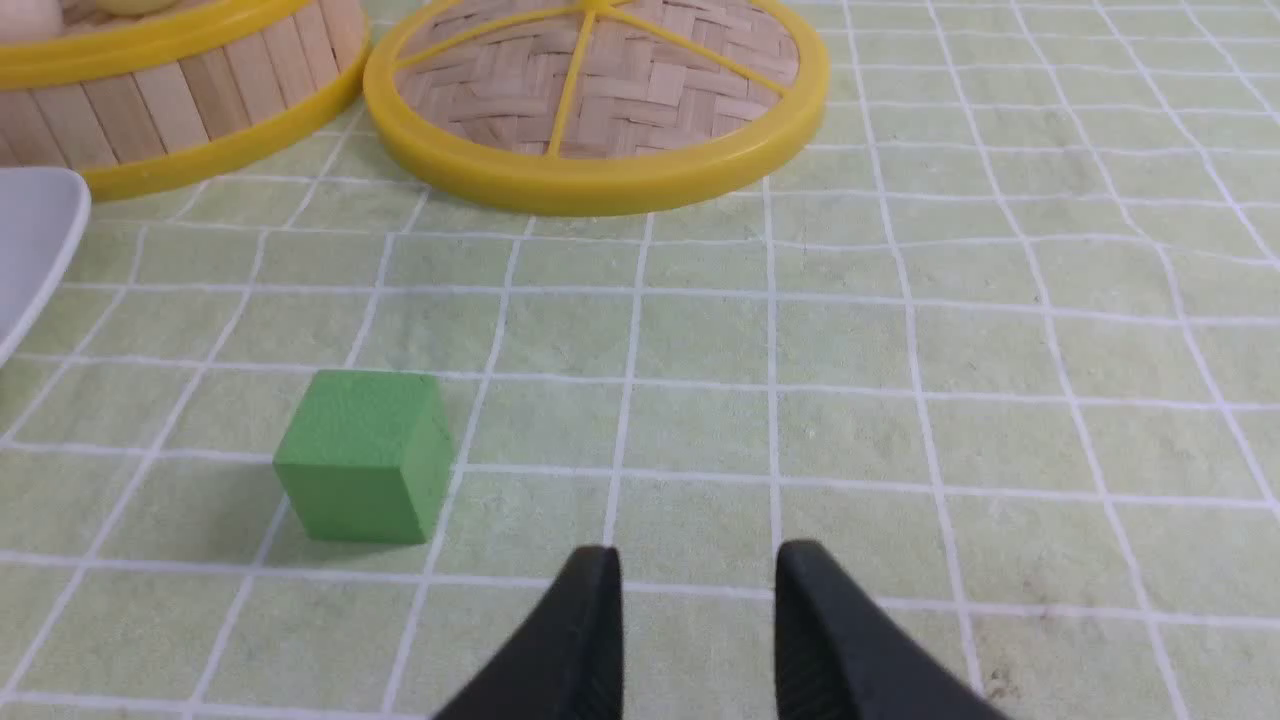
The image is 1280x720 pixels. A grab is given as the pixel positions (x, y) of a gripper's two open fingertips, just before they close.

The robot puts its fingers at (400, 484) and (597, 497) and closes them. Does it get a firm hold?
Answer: No

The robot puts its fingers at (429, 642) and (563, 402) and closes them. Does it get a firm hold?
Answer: No

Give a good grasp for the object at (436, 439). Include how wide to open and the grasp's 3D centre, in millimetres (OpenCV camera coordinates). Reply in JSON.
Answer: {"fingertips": [[274, 502], [481, 458]], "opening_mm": 59, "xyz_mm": [-81, 30, 265]}

